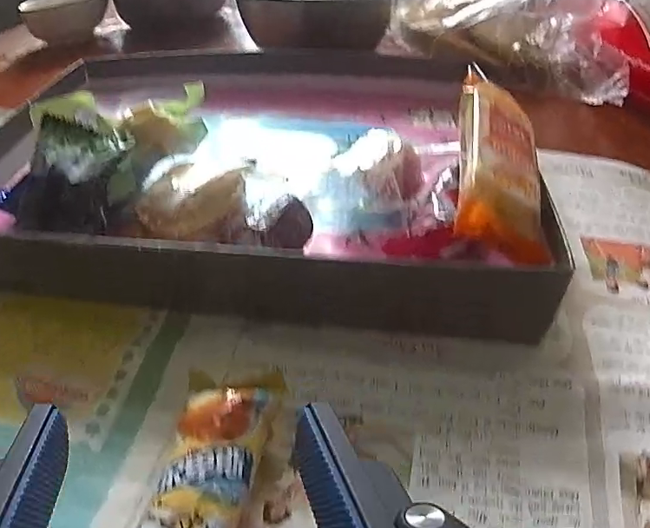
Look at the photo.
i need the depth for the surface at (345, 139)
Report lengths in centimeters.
About 32 cm.

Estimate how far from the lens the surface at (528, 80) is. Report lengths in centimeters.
Depth: 42 cm.

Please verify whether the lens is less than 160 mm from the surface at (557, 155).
nope

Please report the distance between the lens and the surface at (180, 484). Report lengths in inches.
It's roughly 5 in from the lens.

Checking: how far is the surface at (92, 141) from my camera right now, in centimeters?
22 cm, roughly.

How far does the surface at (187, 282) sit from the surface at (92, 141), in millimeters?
My estimate is 86 mm.

